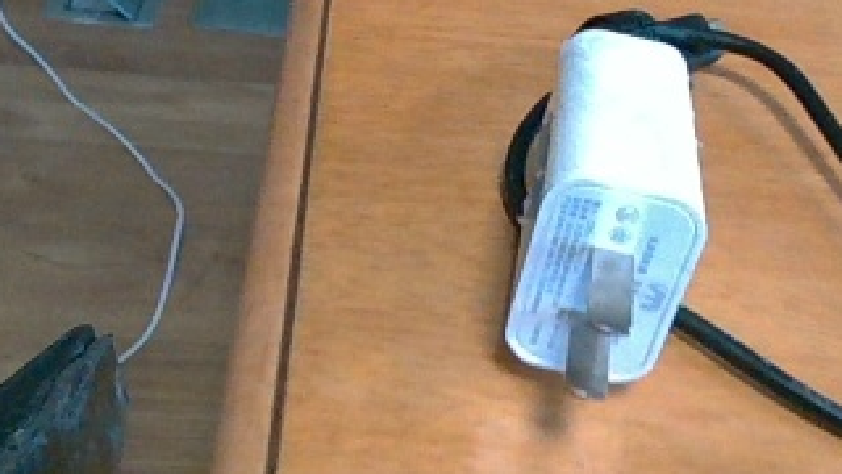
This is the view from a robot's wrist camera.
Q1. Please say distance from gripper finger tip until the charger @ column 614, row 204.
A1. 6.2cm.

